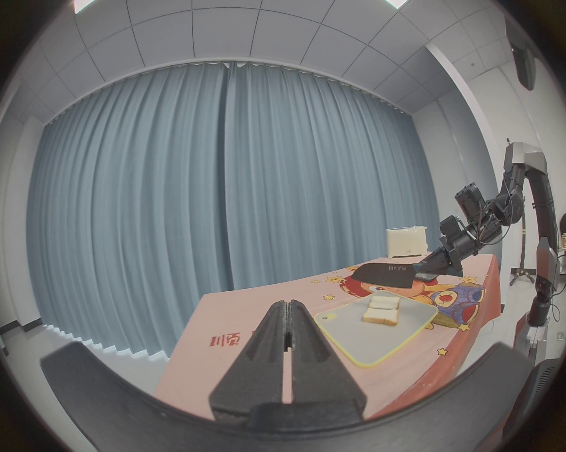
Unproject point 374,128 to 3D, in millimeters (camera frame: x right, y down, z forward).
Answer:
(1177, -1241, 1588)

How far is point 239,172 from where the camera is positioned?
112.4 centimetres

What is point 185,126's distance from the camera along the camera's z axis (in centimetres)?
98.6

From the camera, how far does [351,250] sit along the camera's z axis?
1.340 metres

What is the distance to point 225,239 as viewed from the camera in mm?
1042

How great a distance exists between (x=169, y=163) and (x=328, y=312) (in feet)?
4.379

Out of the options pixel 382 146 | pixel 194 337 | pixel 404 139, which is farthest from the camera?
pixel 404 139

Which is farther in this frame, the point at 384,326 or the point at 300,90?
the point at 300,90

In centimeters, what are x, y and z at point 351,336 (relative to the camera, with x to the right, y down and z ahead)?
(13.6, 22.1, 24.7)

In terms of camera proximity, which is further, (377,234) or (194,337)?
(377,234)

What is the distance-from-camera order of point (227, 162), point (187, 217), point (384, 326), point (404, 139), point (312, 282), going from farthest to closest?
point (404, 139) > point (227, 162) > point (187, 217) > point (312, 282) > point (384, 326)

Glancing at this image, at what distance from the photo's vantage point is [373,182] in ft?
4.821

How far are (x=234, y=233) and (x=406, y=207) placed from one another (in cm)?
204.1

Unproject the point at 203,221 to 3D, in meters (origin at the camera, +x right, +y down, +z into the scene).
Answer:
(-0.548, -0.028, 1.000)

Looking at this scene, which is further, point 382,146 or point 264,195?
point 382,146

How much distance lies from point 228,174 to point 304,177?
612mm

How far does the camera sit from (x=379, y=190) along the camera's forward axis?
1.487 m

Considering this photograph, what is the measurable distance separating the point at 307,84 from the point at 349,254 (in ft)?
6.349

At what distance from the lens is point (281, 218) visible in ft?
3.832

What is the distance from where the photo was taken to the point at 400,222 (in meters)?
1.571

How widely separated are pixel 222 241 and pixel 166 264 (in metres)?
0.452

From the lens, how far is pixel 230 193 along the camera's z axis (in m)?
1.050

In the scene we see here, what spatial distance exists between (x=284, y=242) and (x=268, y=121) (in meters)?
1.063
